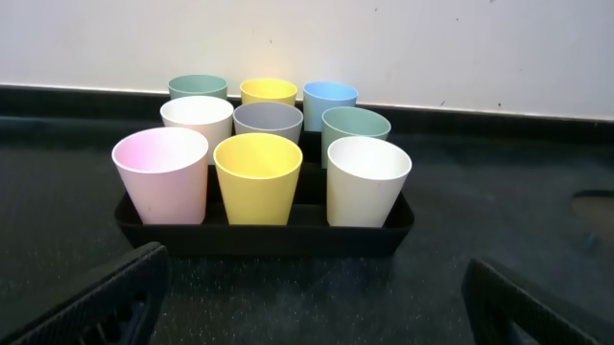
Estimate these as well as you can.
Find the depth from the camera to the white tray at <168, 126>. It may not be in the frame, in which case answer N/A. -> N/A
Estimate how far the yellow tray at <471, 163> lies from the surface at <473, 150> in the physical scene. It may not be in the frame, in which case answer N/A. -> N/A
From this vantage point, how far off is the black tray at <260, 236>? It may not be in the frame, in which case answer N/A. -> About 28.3 cm.
